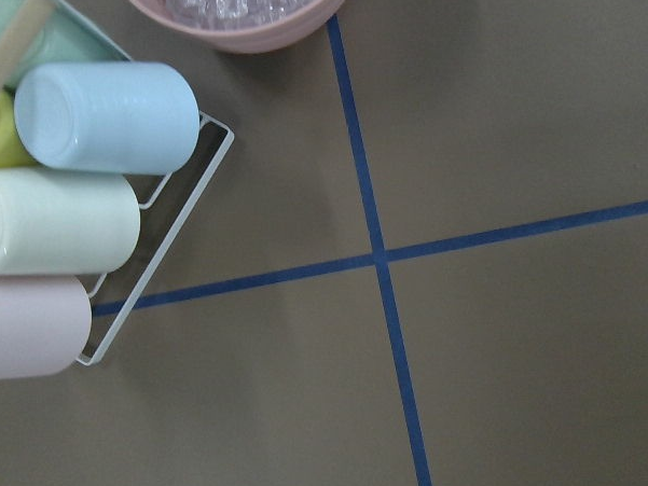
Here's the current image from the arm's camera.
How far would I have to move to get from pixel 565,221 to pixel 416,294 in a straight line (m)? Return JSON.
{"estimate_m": 0.127}
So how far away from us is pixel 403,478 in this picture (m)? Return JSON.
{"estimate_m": 0.382}
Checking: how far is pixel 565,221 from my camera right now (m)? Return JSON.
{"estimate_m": 0.386}
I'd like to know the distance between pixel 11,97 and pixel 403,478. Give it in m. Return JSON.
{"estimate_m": 0.367}
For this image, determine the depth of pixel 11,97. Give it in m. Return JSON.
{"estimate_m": 0.279}
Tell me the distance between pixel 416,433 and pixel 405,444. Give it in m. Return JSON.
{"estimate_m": 0.012}
